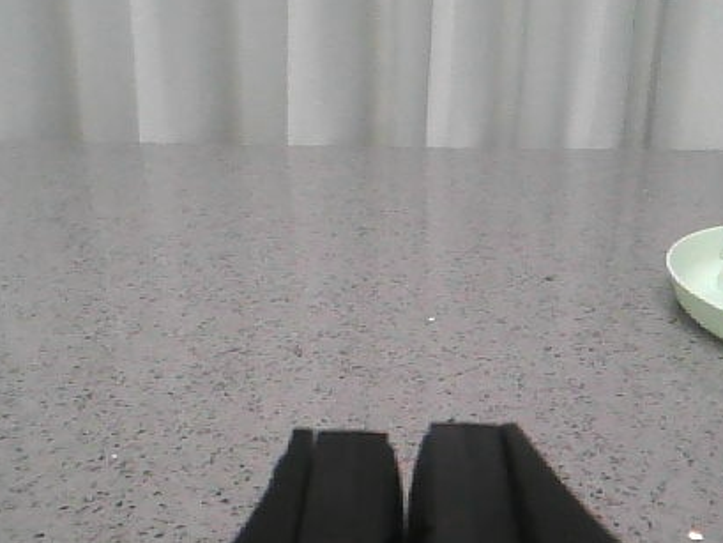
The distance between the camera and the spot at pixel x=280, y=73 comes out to 78.6 cm.
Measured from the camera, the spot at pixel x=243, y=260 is 49.5 cm away.
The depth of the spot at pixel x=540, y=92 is 79.2 cm.
